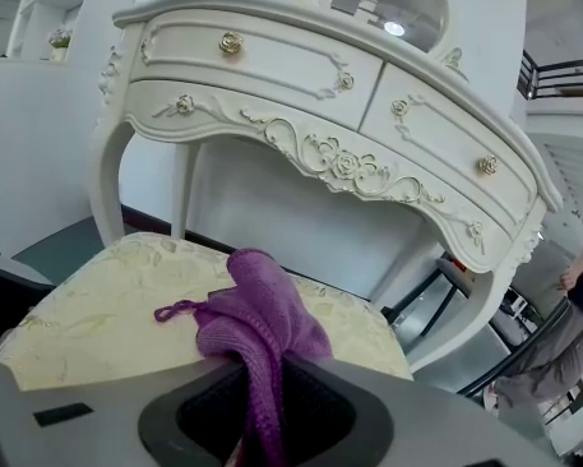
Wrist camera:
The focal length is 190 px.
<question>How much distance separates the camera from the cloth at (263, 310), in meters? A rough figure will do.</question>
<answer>about 0.10 m</answer>
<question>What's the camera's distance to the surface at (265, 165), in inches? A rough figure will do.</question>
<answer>about 27 in</answer>
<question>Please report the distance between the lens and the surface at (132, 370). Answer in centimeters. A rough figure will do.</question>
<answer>about 7 cm</answer>
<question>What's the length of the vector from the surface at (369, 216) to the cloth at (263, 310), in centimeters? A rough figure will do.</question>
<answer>about 72 cm</answer>
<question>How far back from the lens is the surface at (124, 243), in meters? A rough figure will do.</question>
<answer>about 0.15 m</answer>
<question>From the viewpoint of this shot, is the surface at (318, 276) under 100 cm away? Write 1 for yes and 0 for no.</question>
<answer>1</answer>
